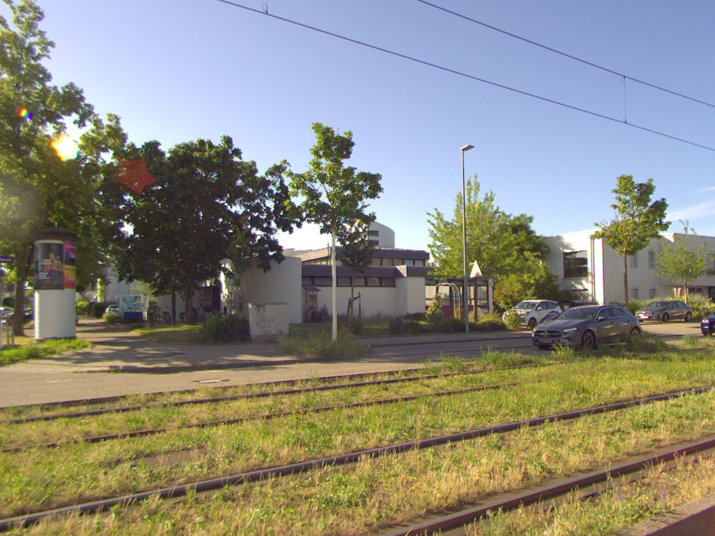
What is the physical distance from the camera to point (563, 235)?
157 ft

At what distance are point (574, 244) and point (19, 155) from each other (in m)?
42.9

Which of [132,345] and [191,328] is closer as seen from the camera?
[132,345]

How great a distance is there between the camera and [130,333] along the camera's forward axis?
835 inches

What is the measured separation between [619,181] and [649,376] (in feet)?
58.3

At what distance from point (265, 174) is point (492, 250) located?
478 inches

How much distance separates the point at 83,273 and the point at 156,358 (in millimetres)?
30323

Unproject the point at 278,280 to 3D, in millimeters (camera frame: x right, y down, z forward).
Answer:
(-4539, 702, 28904)

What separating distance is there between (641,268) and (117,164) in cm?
4512

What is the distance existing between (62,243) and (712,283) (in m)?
57.6

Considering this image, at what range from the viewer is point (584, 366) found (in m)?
10.6

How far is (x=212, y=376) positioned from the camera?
10.5m

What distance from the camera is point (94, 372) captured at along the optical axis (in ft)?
39.6

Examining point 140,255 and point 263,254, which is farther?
point 263,254

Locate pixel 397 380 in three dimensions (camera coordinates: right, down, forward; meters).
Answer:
(0.69, 1.91, 8.89)

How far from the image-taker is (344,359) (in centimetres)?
1350

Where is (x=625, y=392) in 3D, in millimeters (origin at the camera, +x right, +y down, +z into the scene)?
(3986, 1792, 7624)

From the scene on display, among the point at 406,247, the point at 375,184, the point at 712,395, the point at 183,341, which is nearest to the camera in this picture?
the point at 712,395

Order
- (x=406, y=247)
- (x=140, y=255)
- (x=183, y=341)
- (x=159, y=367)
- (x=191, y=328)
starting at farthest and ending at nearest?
1. (x=406, y=247)
2. (x=140, y=255)
3. (x=191, y=328)
4. (x=183, y=341)
5. (x=159, y=367)

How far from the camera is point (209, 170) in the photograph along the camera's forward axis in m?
26.6

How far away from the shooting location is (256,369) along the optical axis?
12098 mm

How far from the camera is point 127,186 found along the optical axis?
21.1m

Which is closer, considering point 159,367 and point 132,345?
point 159,367
